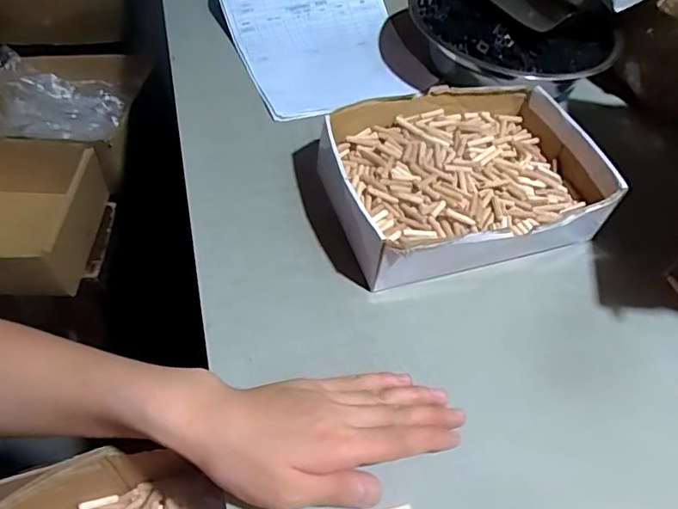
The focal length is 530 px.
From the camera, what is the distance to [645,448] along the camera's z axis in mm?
391

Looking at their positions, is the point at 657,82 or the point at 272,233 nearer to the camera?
the point at 272,233

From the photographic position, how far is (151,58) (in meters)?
0.96

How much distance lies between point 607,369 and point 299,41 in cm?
49.8

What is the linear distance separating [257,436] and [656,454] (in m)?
0.29

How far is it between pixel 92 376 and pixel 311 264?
0.19m

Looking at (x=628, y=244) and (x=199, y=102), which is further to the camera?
(x=199, y=102)

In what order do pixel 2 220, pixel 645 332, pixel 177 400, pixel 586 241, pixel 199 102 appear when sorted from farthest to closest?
pixel 2 220 → pixel 199 102 → pixel 586 241 → pixel 645 332 → pixel 177 400

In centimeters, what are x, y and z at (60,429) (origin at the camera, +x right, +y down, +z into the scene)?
(-18.3, 11.5, 35.0)

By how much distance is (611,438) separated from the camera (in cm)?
39.4

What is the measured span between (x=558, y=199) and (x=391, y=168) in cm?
16.0

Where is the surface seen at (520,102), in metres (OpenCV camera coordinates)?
(0.189, -0.159, 0.557)

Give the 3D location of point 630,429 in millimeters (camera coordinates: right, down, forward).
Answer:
(218, 131, 399)

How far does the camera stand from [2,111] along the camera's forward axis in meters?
0.94

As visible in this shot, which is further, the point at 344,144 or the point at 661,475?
the point at 344,144

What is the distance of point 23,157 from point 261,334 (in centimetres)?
60.0

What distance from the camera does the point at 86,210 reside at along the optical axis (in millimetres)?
751

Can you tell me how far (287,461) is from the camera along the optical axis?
1.019ft

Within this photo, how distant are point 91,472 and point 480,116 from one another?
476 millimetres

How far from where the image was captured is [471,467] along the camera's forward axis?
0.37 metres

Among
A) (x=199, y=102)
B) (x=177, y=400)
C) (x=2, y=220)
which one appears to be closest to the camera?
(x=177, y=400)

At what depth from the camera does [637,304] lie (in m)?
0.47

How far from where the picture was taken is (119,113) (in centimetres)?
95.5
